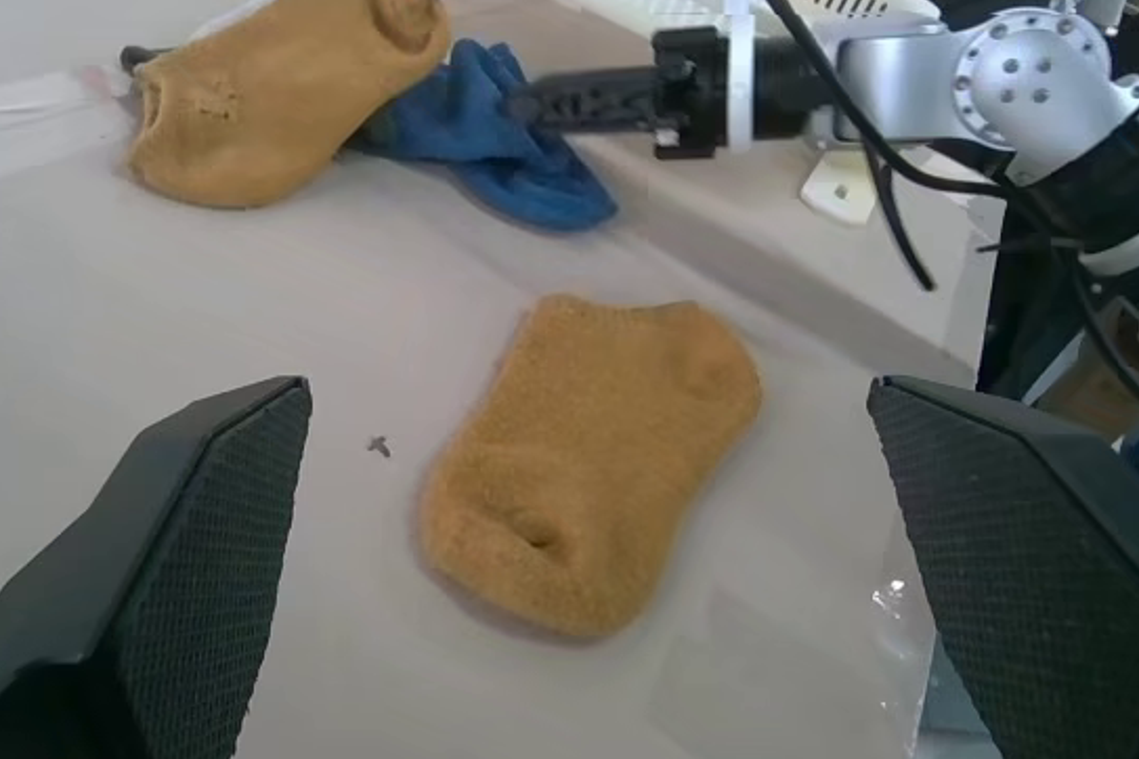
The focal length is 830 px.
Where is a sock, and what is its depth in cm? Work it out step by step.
Pixel: (563, 489)
Edge pixels: (489, 393), (686, 508)
Size in pixels = √((686 - 489)² + (508 - 393)²) = 228 px
True size ≈ 7.4 cm
Depth = focal length · true size / size in pixels = 830 · 7.4 / 228 = 26.9 cm
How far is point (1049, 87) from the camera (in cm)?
30.2
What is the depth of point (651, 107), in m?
0.362
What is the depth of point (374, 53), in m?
0.371
